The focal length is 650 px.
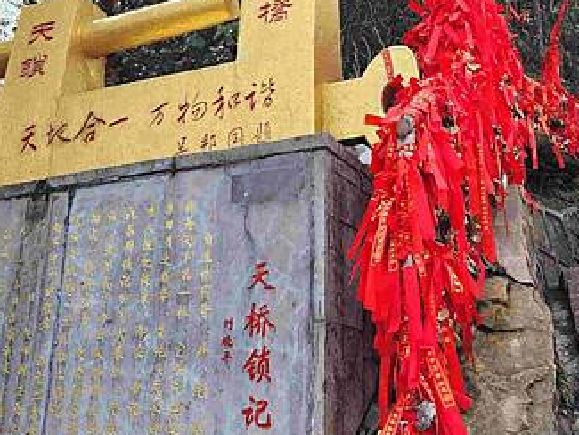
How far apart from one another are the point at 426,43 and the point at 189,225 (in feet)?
6.06

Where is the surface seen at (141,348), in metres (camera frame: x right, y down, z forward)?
(-0.76, 0.68, 3.52)

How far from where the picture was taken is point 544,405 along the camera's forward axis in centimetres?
323

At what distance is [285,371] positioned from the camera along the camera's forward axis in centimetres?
306

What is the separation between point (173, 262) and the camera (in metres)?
3.59

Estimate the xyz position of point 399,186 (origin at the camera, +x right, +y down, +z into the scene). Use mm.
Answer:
(513, -145, 2988)

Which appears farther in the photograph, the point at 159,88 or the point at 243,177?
the point at 159,88

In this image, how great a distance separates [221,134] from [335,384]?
1699mm

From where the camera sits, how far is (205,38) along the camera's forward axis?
885cm

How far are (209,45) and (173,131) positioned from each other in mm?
4996

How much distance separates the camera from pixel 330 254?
319 cm

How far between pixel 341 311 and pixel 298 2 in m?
1.91

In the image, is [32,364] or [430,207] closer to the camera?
[430,207]

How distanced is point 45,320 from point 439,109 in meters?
2.51

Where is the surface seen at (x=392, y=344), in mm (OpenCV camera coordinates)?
(460, 563, 2872)

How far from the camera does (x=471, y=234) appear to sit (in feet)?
12.5

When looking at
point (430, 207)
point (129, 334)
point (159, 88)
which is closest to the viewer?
point (430, 207)

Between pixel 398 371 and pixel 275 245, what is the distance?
2.95 ft

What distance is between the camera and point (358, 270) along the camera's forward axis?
3.39 metres

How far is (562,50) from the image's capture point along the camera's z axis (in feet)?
36.9

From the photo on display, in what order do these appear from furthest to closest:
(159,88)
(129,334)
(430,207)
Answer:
(159,88), (129,334), (430,207)

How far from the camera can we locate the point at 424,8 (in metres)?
4.21

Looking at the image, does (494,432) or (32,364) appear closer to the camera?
(494,432)
